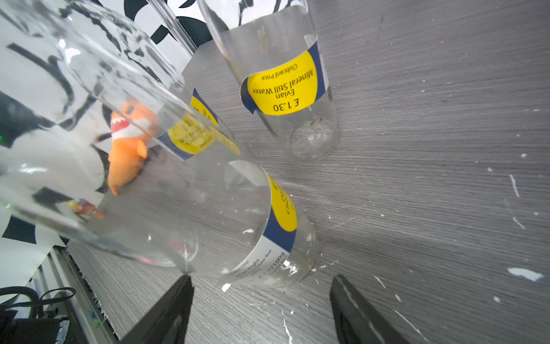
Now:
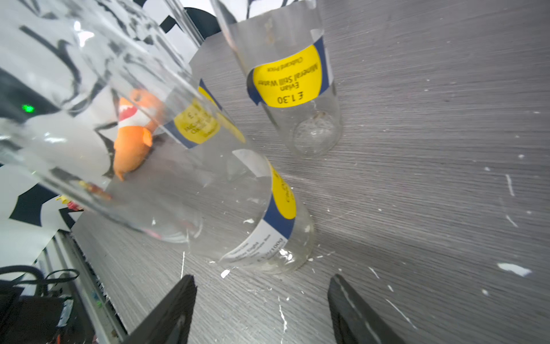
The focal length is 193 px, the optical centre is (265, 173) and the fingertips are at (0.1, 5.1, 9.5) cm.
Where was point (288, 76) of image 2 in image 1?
[283, 84]
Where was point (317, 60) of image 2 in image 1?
[312, 66]
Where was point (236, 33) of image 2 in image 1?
[228, 41]
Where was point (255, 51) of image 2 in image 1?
[248, 58]
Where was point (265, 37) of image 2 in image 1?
[258, 44]
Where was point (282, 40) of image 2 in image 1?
[276, 47]
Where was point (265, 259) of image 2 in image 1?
[267, 274]
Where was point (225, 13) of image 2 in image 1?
[216, 22]
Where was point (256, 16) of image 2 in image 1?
[248, 23]
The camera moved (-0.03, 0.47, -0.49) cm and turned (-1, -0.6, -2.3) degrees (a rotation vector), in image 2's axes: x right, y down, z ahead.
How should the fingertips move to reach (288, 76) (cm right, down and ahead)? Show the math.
In image 1: (283, 84)
Lens distortion: small
Corrected for the turn = (283, 84) rotated by (1, 0.6, 2.3) degrees = (289, 81)
Disparity in y = 81 − 76 = 5 px, too small to triangulate
Estimated depth ≈ 13.8 cm
Right of the camera ≈ 1.7 cm
Down from the camera ≈ -6.5 cm
From the fingertips = (right, down, depth) − fingertips = (1.7, -6.5, 13.8) − (0.1, 5.1, 9.5) = (1.6, -11.6, 4.3) cm
Would closing now pinch that exact spot? no
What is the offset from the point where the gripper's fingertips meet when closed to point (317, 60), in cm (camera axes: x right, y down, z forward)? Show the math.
In image 1: (312, 66)
Lens distortion: small
Corrected for the turn = (312, 66) rotated by (1, 0.6, 2.3) degrees = (319, 63)
Disparity in y = 63 − 60 = 3 px, too small to triangulate
Estimated depth ≈ 13.6 cm
Right of the camera ≈ 3.7 cm
Down from the camera ≈ -7.5 cm
From the fingertips = (right, down, depth) − fingertips = (3.7, -7.5, 13.6) − (0.1, 5.1, 9.5) = (3.6, -12.6, 4.1) cm
Would closing now pinch that exact spot? no
